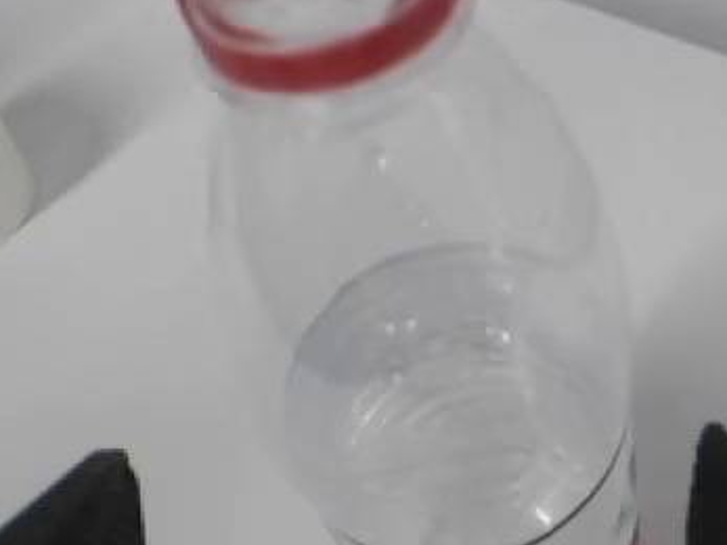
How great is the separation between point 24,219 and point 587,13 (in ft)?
0.81

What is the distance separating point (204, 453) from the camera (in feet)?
1.12

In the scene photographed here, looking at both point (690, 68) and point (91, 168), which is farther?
point (91, 168)

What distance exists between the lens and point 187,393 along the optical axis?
35.6 centimetres

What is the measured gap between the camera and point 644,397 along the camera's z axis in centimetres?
31.3

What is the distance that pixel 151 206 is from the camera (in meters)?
0.42

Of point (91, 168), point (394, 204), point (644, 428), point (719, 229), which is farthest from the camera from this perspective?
point (91, 168)

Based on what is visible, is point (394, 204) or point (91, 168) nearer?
point (394, 204)

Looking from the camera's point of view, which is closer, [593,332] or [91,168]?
[593,332]

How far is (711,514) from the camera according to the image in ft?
0.35

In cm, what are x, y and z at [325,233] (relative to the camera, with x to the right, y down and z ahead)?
(-1.4, -1.5, 38.7)

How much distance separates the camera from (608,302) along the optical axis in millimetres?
338

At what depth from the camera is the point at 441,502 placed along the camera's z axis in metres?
0.17

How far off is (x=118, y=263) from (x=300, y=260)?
2.89 inches

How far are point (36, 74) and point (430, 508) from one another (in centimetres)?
38.2

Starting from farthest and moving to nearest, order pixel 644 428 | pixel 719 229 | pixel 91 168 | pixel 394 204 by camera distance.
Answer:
1. pixel 91 168
2. pixel 394 204
3. pixel 719 229
4. pixel 644 428

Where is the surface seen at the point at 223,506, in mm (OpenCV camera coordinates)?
(-44, 74, 327)

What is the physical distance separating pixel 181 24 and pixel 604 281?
0.25 metres

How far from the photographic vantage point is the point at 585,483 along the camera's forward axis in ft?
0.55

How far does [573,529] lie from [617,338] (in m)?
0.17

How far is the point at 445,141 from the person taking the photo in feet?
1.32

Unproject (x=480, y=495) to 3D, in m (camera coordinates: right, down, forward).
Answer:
(0.019, 0.036, 0.164)

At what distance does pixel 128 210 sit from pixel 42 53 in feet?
0.41
